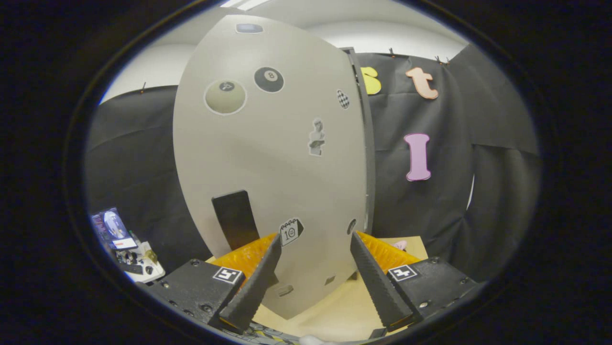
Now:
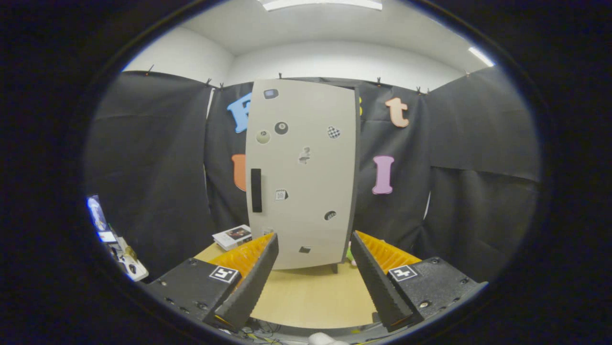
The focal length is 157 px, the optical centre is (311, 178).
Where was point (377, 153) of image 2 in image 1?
[408, 131]
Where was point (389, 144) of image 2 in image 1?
[421, 119]
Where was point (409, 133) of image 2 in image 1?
[442, 106]
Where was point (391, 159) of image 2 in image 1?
[425, 137]
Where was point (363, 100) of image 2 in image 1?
[379, 73]
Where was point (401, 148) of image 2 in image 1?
[435, 123]
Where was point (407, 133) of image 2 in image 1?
[439, 106]
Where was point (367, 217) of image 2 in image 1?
[402, 209]
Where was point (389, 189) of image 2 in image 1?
[426, 175]
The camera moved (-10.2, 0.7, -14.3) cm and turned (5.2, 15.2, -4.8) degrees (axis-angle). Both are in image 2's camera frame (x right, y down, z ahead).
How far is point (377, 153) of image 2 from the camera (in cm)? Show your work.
Match in image 1: (408, 131)
Lens distortion: too large to triangulate
Estimated depth ≈ 104.5 cm
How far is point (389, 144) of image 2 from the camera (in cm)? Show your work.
Match in image 1: (421, 119)
Lens distortion: too large to triangulate
Estimated depth ≈ 102.8 cm
